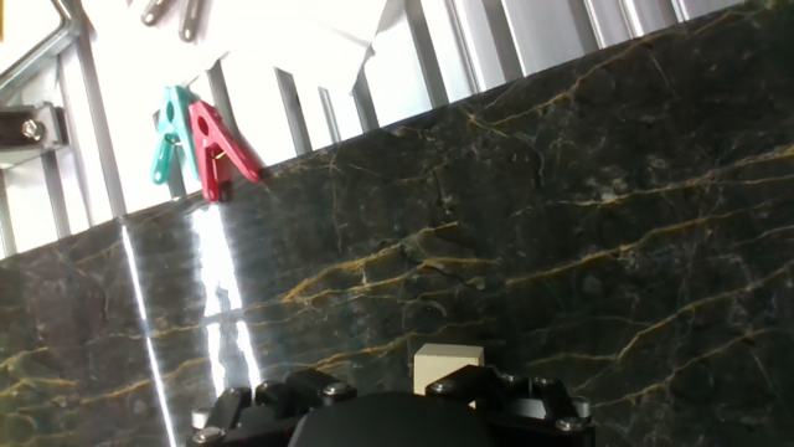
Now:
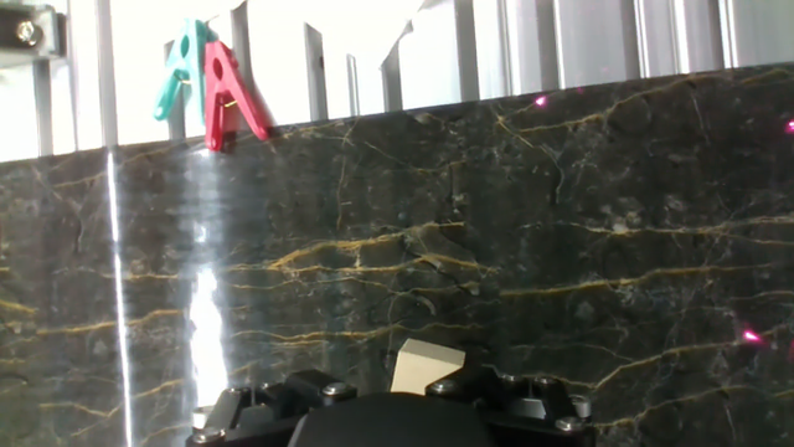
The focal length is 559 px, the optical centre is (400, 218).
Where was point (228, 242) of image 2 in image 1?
[241, 284]
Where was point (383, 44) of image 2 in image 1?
[349, 71]
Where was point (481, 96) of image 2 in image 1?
[450, 99]
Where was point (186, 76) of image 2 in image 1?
[177, 138]
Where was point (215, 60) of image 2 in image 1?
[199, 118]
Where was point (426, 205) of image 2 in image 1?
[418, 212]
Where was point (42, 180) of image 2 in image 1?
[65, 260]
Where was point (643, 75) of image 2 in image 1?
[600, 47]
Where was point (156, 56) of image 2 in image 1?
[147, 126]
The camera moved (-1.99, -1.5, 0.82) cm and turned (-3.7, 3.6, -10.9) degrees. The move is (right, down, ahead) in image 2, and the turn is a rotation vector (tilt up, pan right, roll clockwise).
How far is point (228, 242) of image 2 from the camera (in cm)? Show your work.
In image 1: (241, 284)
Lens distortion: small
With the camera's turn undone = (241, 284) rotated by (3.7, -3.6, 10.9) degrees = (197, 214)
Disparity in x = 197 − 228 = -31 px
Pixels from centre = 197 − 400 = -203 px
Depth = (focal length × move right − pixels from centre × move ahead) / disparity = (559 × (-1.99) − (-203) × 0.82) / (-31) = (-1112.41 − (-166.46)) / (-31) = -945.95 / (-31) = 30.5 cm
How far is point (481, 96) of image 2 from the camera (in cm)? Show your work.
In image 1: (450, 99)
Lens distortion: small
With the camera's turn undone = (450, 99) rotated by (3.7, -3.6, 10.9) degrees = (441, 70)
Disparity in x = 441 − 481 = -40 px
Pixels from centre = 441 − 400 = 41 px
Depth = (focal length × move right − pixels from centre × move ahead) / disparity = (559 × (-1.99) − 41 × 0.82) / (-40) = (-1112.41 − 33.62) / (-40) = -1146.03 / (-40) = 28.7 cm
